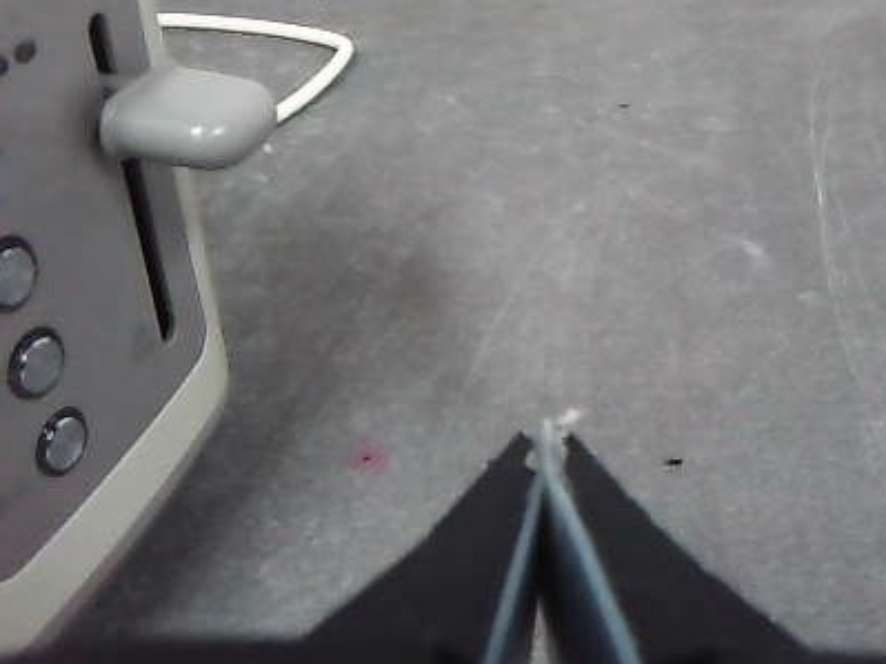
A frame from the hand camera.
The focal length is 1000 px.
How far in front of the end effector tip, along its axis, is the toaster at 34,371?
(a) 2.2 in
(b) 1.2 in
a

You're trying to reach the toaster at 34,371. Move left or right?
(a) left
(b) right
a

